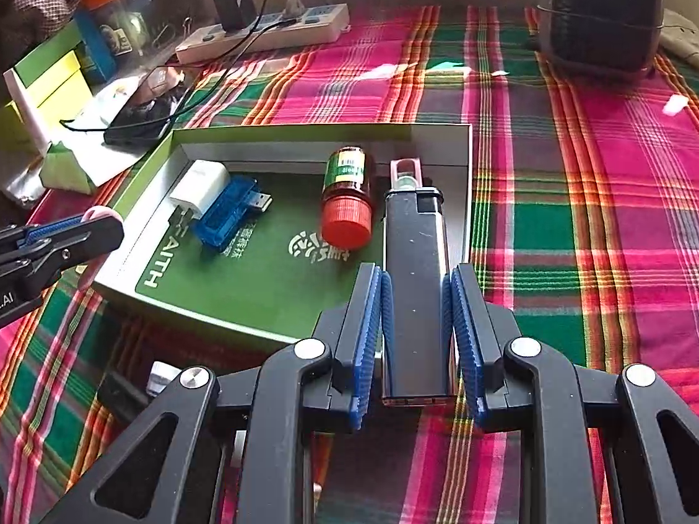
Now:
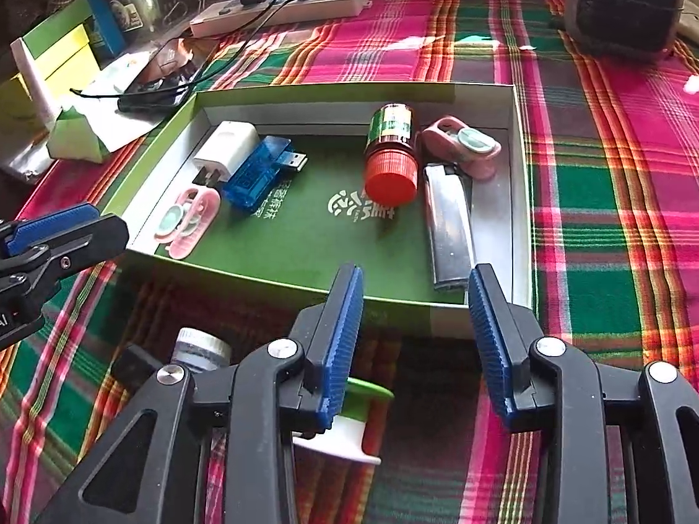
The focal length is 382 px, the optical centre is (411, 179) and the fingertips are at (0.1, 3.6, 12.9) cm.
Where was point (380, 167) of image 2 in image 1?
[334, 213]
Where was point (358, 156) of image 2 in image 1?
[318, 197]
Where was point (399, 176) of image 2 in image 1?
[351, 223]
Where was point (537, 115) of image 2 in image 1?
[501, 148]
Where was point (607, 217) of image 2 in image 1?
[562, 258]
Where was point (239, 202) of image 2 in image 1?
[209, 241]
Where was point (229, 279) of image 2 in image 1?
[197, 318]
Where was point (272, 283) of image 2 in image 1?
[235, 325]
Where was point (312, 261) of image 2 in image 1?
[273, 302]
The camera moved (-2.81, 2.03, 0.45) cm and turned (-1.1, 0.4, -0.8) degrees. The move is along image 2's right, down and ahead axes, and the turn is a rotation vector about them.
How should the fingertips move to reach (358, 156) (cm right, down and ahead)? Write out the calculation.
Same point in image 1: (318, 197)
Lens distortion: small
Corrected for the turn = (318, 197) rotated by (1.1, -0.4, 0.8) degrees = (315, 188)
Disparity in x = 315 - 358 = -43 px
Pixels from centre = 315 - 411 = -96 px
Depth = (focal length * move right - pixels from centre * move ahead) / disparity = (382 * (-2.81) - (-96) * 0.45) / (-43) = (-1073.42 - (-43.2)) / (-43) = -1030.22 / (-43) = 24.0 cm
Right of the camera = (x - centre x) * depth / focal length = (358 - 411) * 24.0 / 382 = -3.3 cm
Down from the camera = (y - centre y) * depth / focal length = (156 - 179) * 24.0 / 382 = -1.4 cm
Offset = (right, down, depth) - fingertips = (-3.3, -1.4, 24.0) - (0.1, 3.6, 12.9) = (-3.4, -5.0, 11.1) cm
Between the fingers? no
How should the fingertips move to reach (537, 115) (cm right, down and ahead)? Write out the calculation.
Same point in image 1: (501, 148)
Lens distortion: too large to triangulate
Depth: about 26.4 cm
Right of the camera: about 9.2 cm
Down from the camera: about -4.7 cm
Offset = (right, down, depth) - fingertips = (9.2, -4.7, 26.4) - (0.1, 3.6, 12.9) = (9.1, -8.3, 13.5) cm
Between the fingers? no
